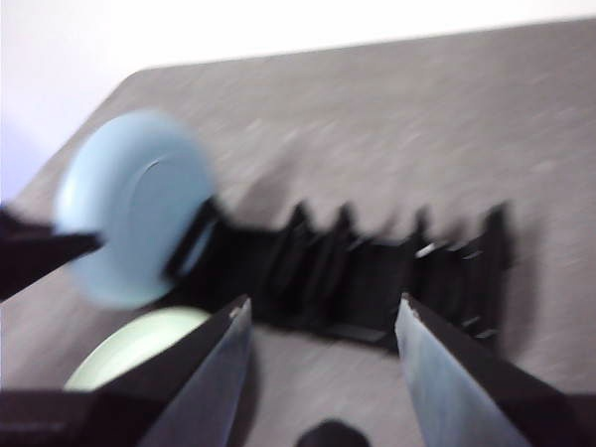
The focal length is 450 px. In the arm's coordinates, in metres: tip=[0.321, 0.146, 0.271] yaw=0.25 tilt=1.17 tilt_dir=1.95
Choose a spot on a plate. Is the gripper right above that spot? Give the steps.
Plate: at (135, 186)
Going straight down, the gripper lands: below the picture
Offset right in the picture ≈ -0.190 m
Offset up in the picture ≈ 0.205 m
Picture right, in the arm's axes = (cos(yaw), sin(yaw)) = (cos(0.25), sin(0.25)) = (0.969, 0.247)
Picture up, in the arm's axes = (-sin(yaw), cos(yaw)) = (-0.247, 0.969)
Move = offset right × picture right + offset up × picture up = -0.190 × (0.969, 0.247) + 0.205 × (-0.247, 0.969) = (-0.235, 0.152) m
Goal = tip + move = (0.321, 0.146) + (-0.235, 0.152) = (0.086, 0.298) m
Distance to move = √((-0.235)² + 0.152²) = 0.280 m
Lined up (within 0.02 m)? 0.280 ≥ 0.02, so no
